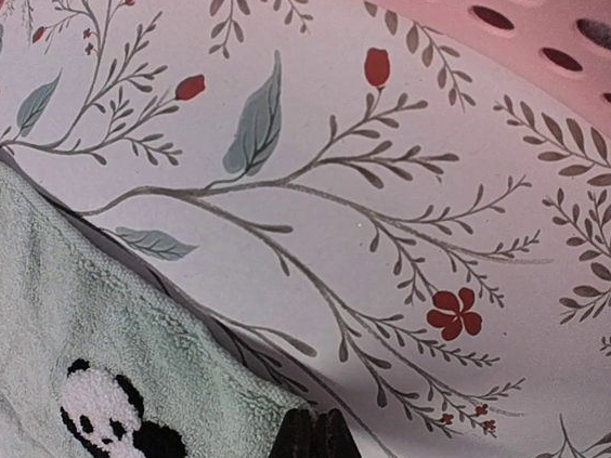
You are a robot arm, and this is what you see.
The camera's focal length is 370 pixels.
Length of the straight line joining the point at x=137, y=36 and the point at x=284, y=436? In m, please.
Somewhere around 0.119 meters.
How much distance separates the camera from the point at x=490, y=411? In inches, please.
Roughly 3.4 inches from the viewpoint.
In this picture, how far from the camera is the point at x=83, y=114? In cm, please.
About 10.4 centimeters.
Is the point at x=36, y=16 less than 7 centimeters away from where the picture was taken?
nope
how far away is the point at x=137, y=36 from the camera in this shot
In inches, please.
Roughly 3.8 inches from the viewpoint.
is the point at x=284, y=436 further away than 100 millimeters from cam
nope
